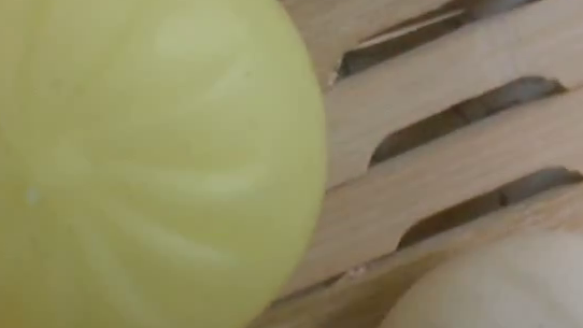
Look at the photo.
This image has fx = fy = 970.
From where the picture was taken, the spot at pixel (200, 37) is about 4 inches away.
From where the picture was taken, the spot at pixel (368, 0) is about 5 inches away.
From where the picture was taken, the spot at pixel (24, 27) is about 4 inches away.
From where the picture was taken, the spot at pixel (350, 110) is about 5 inches away.
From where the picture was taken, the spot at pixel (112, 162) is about 4 inches away.
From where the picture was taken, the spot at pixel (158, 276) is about 4 inches away.
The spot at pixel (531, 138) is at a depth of 6 inches.
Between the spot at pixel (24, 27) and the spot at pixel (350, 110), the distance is 2 inches.
